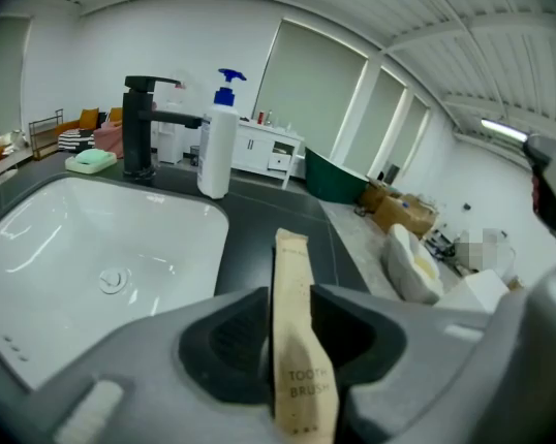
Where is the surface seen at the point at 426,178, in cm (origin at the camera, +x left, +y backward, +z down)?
(-364.7, -283.0, -103.5)

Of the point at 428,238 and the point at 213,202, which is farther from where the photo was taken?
the point at 428,238

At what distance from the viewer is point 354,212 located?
2.23 m

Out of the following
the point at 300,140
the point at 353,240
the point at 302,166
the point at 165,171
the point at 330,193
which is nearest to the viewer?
the point at 165,171

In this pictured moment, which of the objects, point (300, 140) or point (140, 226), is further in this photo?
point (300, 140)

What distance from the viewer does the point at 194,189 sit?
25.2 centimetres

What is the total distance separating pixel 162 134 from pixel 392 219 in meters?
3.37

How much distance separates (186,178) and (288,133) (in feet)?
6.09

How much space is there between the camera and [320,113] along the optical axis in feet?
6.89

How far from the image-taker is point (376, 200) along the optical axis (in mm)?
2187

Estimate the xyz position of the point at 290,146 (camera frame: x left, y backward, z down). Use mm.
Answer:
(-170, -1950, -1025)

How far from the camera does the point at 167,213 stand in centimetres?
20.1

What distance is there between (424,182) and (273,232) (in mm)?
4596

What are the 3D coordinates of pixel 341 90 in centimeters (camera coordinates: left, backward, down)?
(-100.4, -189.1, -210.4)

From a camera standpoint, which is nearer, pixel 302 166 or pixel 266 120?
pixel 266 120

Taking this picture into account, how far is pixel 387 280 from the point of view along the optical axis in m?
1.20

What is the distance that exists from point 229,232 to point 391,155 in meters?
3.64

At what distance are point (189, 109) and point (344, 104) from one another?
242.0cm

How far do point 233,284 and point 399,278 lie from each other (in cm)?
144.8

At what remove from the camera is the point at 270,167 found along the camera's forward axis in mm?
1999

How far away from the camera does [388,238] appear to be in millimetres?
1273

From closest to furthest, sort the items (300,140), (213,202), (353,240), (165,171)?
1. (213,202)
2. (165,171)
3. (353,240)
4. (300,140)

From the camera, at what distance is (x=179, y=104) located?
153.0 centimetres
